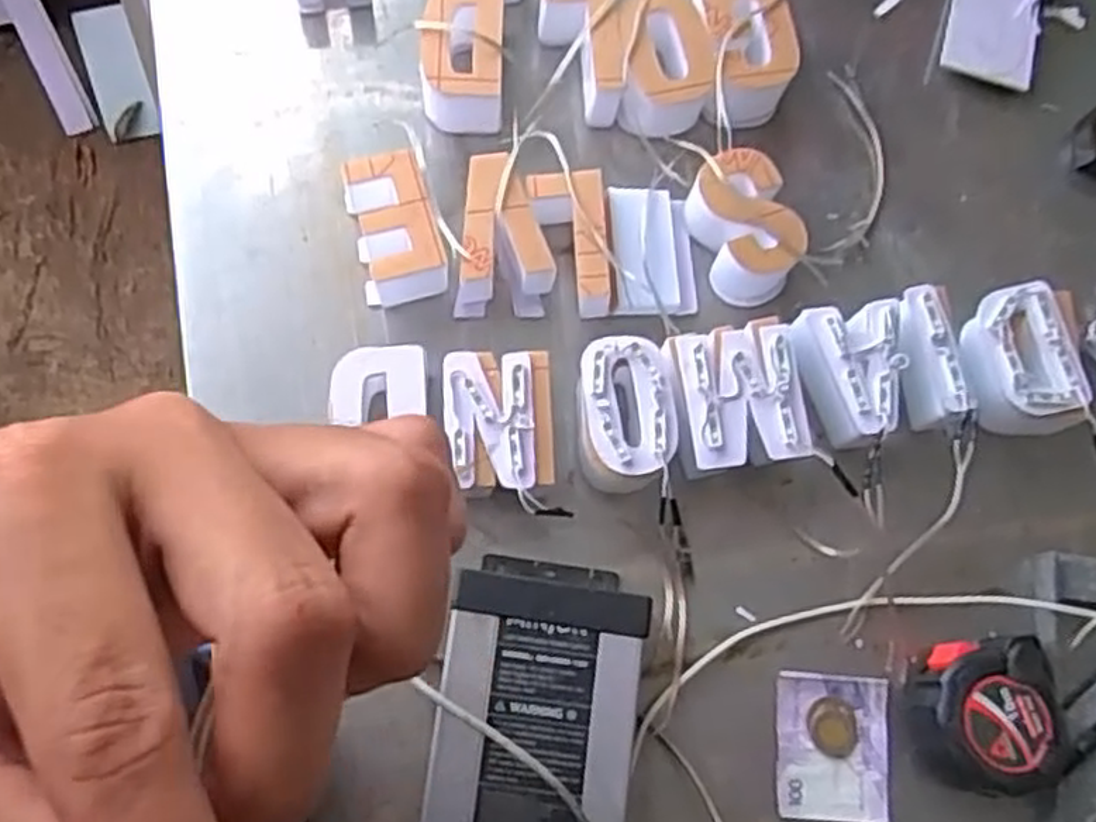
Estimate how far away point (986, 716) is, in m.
0.539
